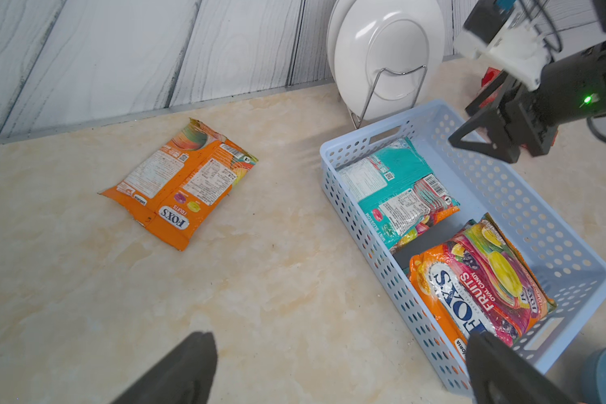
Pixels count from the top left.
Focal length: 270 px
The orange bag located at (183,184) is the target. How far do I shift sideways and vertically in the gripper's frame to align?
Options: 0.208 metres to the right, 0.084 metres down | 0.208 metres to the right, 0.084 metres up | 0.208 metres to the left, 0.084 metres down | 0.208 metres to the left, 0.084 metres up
0.208 metres to the left, 0.084 metres down
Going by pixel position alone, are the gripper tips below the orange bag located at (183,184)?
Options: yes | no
yes
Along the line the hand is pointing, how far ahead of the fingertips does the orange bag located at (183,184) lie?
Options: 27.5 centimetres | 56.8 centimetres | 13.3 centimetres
27.5 centimetres
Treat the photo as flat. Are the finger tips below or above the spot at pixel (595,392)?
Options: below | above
above
